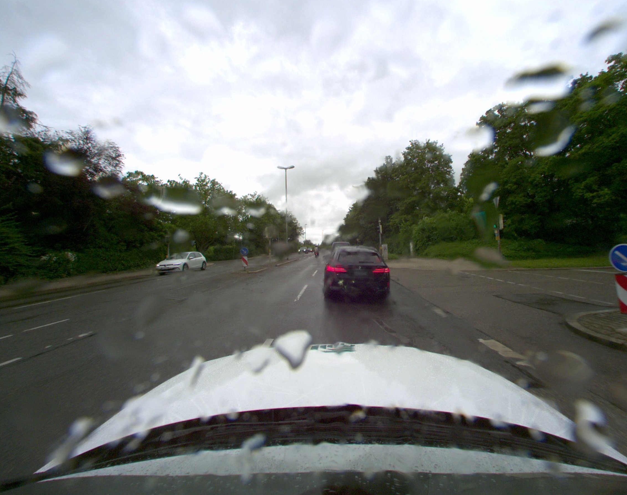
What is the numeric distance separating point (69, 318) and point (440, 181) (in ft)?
123

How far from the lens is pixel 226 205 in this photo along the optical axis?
4445 cm

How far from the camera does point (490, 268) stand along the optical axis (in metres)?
14.5

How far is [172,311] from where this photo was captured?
6573mm

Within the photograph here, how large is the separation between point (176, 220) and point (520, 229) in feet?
156

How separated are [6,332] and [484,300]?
10405 mm

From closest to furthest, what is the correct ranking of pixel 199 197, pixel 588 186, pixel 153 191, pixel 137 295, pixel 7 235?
pixel 137 295, pixel 7 235, pixel 588 186, pixel 199 197, pixel 153 191

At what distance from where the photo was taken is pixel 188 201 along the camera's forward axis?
1743 inches

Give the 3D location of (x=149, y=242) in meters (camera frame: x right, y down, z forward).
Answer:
(-12.83, -0.42, 22.21)

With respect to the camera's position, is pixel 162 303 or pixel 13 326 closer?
pixel 13 326

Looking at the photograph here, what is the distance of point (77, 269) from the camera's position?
630 inches

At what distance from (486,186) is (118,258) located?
28716 millimetres

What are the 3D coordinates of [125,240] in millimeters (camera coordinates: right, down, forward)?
(-13021, -529, 19693)

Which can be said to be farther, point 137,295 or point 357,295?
point 137,295

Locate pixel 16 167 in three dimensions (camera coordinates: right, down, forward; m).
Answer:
(-14.68, -3.95, 14.27)

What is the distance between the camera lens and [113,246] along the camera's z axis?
18.5 m

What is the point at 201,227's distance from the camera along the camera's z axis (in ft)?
144

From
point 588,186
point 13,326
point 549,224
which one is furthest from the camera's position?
point 549,224

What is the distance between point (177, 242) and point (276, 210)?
42.8 meters

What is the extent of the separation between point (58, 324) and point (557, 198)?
3112 cm

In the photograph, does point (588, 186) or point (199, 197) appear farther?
point (199, 197)

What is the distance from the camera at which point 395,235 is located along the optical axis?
114ft

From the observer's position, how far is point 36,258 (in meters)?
15.0
